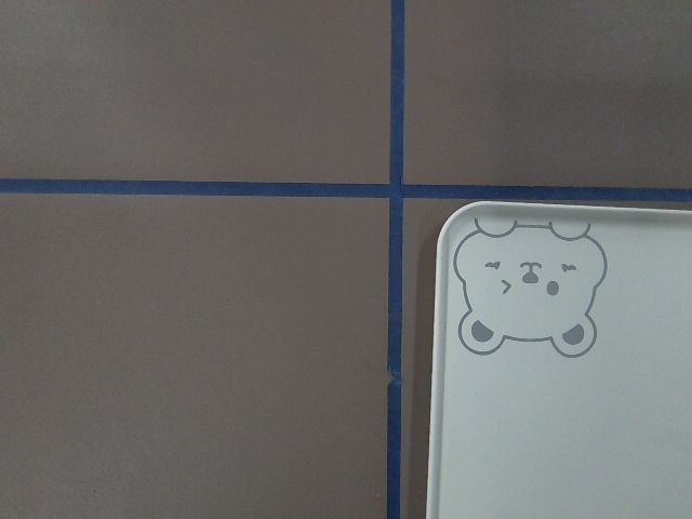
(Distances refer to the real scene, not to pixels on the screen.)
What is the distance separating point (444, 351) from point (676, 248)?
0.19 meters

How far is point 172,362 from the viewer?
361mm

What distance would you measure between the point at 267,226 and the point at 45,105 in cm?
18.0

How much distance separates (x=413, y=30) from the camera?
0.36 meters

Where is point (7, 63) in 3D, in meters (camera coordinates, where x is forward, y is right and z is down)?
(0.357, -0.243, -0.142)

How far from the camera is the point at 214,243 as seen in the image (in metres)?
0.36

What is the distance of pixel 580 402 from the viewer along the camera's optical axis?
1.203 feet

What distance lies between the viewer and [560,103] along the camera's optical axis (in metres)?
0.37

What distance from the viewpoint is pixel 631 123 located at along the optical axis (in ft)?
1.21

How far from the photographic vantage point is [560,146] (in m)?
0.37

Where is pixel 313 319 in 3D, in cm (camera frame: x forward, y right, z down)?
(36.4, -2.4, 4.1)

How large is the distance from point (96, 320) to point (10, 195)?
0.11 metres

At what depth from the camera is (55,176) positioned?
0.36 m

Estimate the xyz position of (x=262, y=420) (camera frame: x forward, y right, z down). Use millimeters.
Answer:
(363, -61, 114)

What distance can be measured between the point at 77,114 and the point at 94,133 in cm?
1.9

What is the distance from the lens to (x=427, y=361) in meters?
0.37

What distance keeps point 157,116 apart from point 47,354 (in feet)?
0.61

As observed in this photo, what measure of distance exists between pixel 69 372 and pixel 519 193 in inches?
13.74
